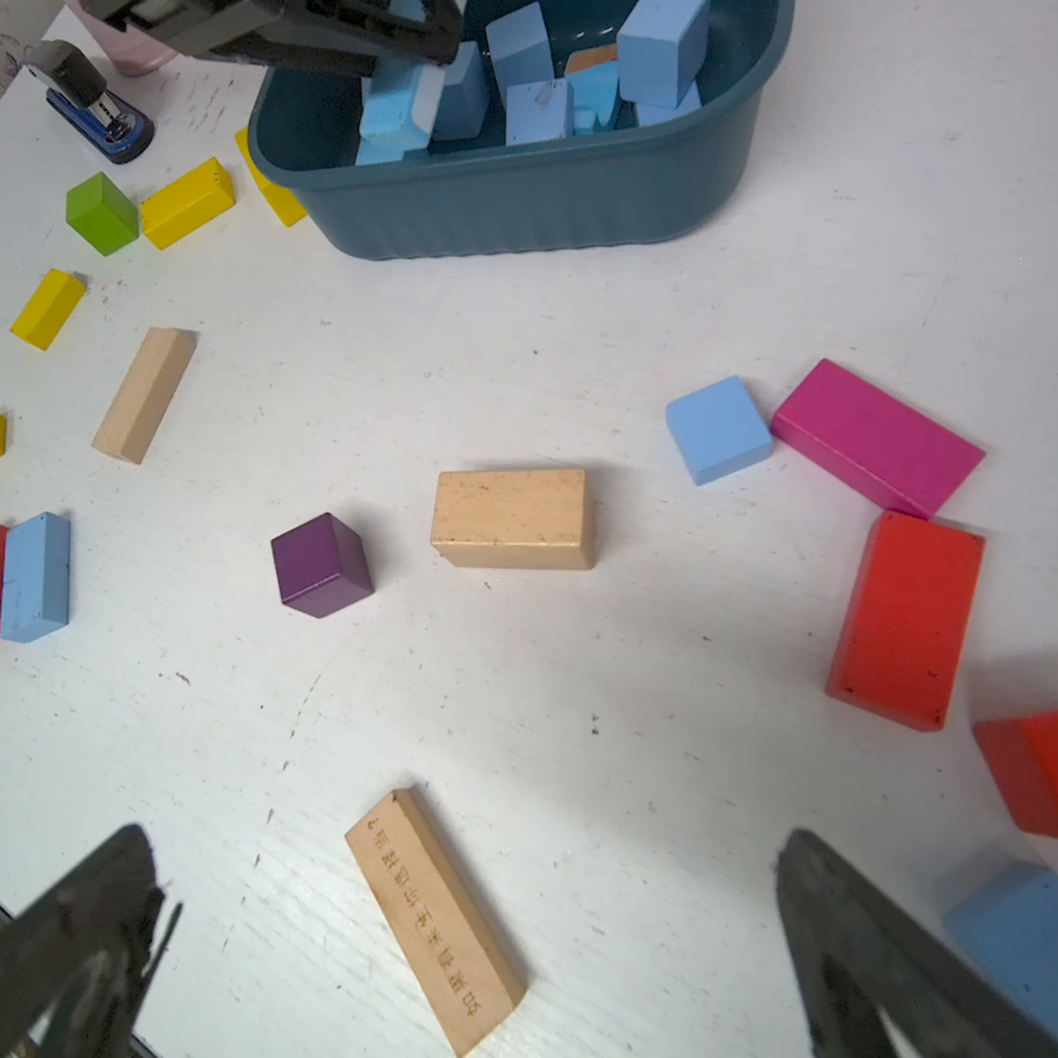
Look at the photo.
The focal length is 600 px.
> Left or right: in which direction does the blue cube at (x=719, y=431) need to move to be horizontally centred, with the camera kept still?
Left
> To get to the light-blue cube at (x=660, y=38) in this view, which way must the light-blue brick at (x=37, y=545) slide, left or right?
Right
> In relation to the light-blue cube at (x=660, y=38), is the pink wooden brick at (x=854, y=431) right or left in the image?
Right
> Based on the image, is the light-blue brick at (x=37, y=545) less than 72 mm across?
Yes
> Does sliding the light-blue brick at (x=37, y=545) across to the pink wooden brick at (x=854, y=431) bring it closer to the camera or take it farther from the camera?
Closer
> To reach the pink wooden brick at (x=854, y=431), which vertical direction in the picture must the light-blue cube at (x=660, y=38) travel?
Down
